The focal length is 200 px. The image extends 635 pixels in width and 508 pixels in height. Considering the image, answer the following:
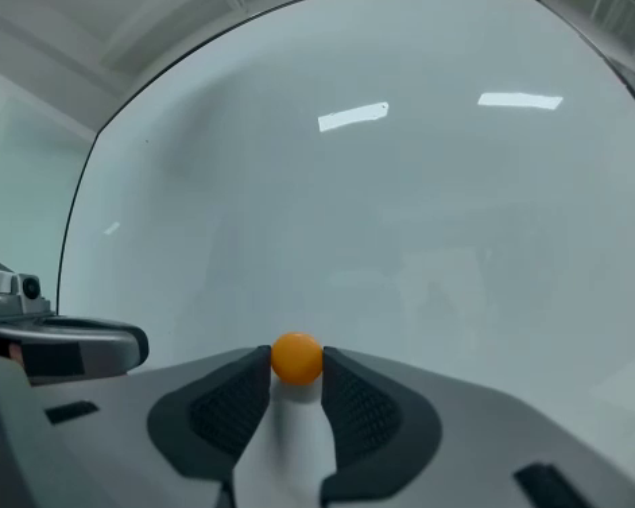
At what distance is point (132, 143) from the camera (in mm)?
250

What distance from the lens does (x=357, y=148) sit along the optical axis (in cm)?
14.8

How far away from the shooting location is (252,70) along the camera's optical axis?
197 millimetres

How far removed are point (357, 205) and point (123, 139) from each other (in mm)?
484

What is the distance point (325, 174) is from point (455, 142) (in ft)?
0.351

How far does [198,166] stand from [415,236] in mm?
219

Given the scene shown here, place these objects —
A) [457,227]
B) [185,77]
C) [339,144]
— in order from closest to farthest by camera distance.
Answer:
[457,227], [339,144], [185,77]

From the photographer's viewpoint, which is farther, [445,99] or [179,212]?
[179,212]

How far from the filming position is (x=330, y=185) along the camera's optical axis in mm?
148

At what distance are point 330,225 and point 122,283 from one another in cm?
27.3

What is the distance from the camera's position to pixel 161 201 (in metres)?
0.195

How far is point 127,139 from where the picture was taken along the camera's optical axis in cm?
26.2

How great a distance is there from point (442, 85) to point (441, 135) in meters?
0.063

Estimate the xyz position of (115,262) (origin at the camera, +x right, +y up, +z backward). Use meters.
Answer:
(-0.281, -0.014, -0.205)

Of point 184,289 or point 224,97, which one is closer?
point 184,289

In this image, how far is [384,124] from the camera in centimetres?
14.7

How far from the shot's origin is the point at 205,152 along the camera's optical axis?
0.188 meters

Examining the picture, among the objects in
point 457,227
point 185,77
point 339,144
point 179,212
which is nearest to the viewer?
point 457,227

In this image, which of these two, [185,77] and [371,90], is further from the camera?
[185,77]

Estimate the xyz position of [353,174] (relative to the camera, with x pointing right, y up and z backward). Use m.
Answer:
(0.028, 0.059, -0.146)

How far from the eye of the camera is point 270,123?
0.173 m

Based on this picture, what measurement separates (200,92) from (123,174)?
19.0 cm

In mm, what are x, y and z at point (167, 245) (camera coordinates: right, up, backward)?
(-157, 8, -181)
